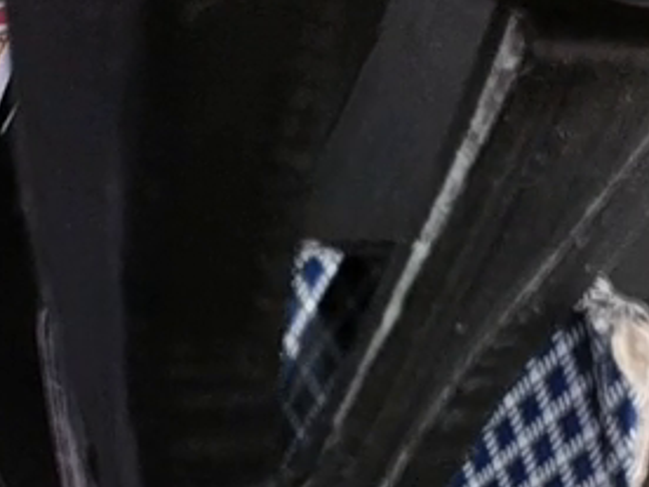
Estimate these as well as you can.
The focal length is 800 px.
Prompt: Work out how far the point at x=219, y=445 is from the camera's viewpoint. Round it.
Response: 5 cm, roughly.

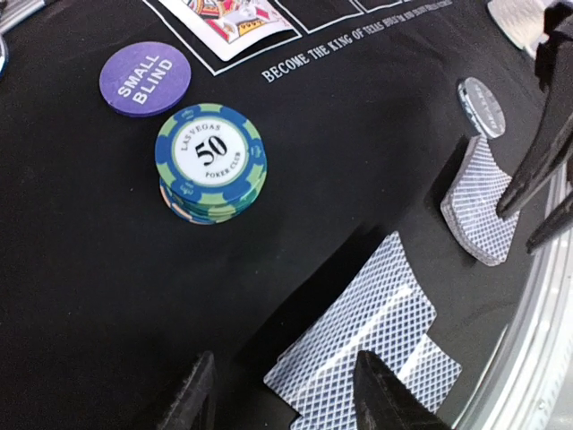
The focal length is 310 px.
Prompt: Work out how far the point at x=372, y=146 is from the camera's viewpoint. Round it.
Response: 17 cm, roughly.

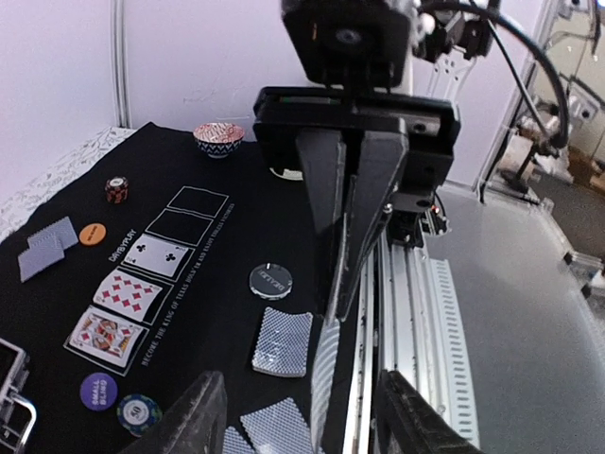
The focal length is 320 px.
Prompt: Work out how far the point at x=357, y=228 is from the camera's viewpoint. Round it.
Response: 13 cm, roughly.

